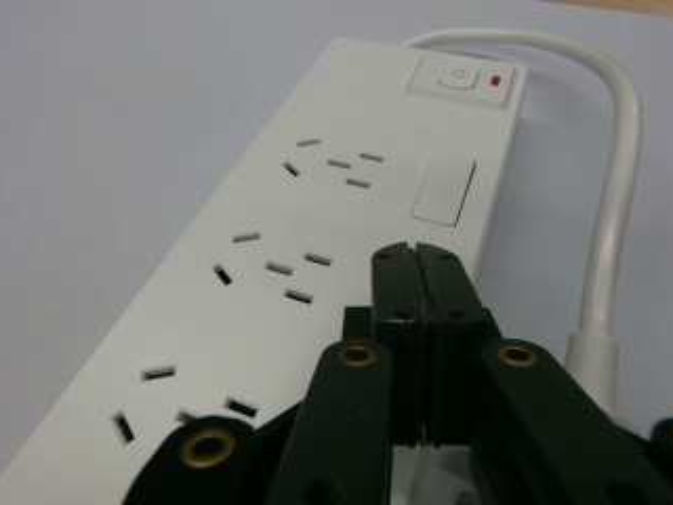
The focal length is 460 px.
Tell me the distance from the camera to the surface at (589, 228). Reply in plain English. I'd estimate 15.6 cm.
Identify whichever of the surface at (308, 66) and the surface at (535, 196) lies farther from the camera. Reply in plain English. The surface at (308, 66) is the farther one.
Is the surface at (467, 243) nearer to the point the photo was taken from than the surface at (274, 175)? yep
What's the depth of the surface at (165, 381) in this frame? Reply in plain English. Roughly 11.1 cm.
From this vantage point, how far off is the surface at (406, 125)? Reply in plain English. The depth is 15.8 cm.
Please give distance of the surface at (467, 243) from the surface at (274, 175). Reply in plain English. 6.5 cm
